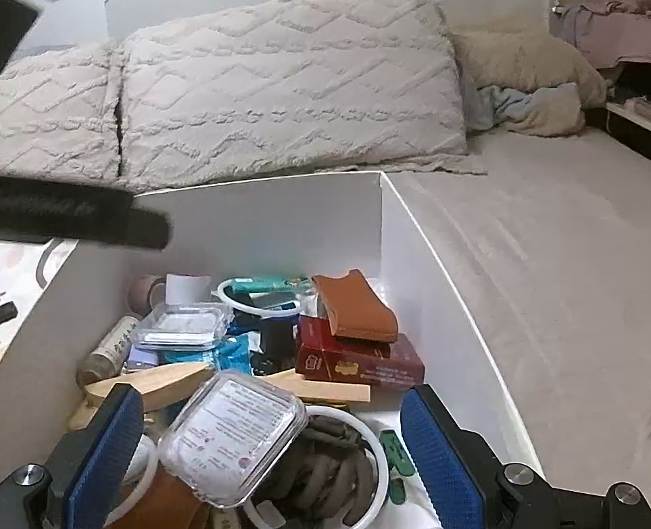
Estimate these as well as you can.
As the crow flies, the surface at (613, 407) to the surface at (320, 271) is 31 cm.
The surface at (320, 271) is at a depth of 41 cm.
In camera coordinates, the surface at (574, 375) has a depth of 31 cm.
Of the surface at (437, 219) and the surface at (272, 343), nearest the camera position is the surface at (272, 343).
